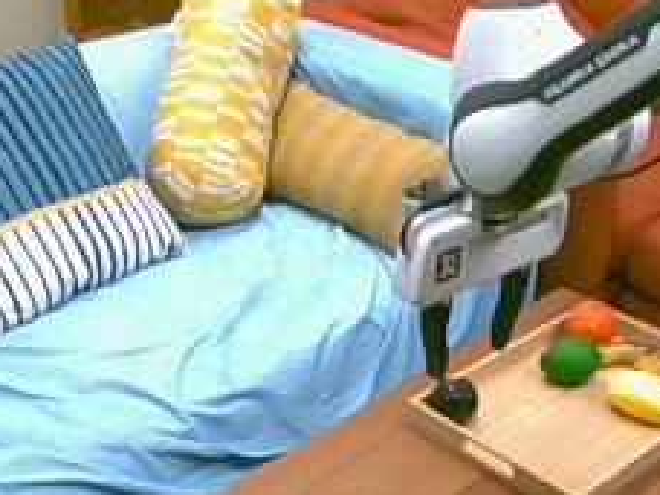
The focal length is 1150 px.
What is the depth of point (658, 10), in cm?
75.5
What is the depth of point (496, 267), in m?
1.078
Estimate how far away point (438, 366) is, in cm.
110.9
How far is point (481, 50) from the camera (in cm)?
93.9
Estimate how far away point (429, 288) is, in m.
1.025
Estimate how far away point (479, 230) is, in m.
1.035
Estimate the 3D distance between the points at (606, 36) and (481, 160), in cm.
13.0
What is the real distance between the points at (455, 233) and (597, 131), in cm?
22.2
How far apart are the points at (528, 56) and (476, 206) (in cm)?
13.7
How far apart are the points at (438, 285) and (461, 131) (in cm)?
18.6
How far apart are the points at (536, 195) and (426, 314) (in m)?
0.233
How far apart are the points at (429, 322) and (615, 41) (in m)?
0.362
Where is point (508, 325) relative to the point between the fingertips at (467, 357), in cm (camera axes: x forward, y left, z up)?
0.1, -4.1, 3.2
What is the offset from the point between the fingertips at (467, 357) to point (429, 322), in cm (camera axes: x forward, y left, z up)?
-6.3, 4.1, 2.9
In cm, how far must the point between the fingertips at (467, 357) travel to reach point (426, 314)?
8.8
